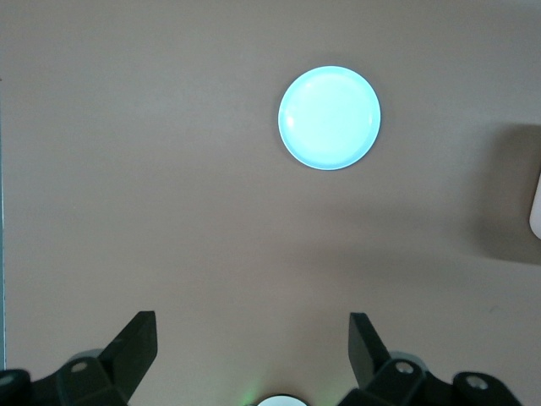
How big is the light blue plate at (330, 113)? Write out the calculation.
Physical span ≈ 18.7 cm
Edges: (329, 66), (329, 169)
Apparent span = 169 − 66 = 103 px
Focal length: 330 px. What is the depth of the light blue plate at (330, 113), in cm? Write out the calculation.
Distance = focal length × physical span ÷ apparent span = 330 × 18.7 ÷ 103 = 59.9 cm
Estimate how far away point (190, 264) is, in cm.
68.9
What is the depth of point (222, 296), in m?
0.696
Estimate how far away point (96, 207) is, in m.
0.686
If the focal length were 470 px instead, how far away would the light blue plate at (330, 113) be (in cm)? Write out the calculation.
Distance = focal length × physical span ÷ apparent span = 470 × 18.7 ÷ 103 = 85.3 cm
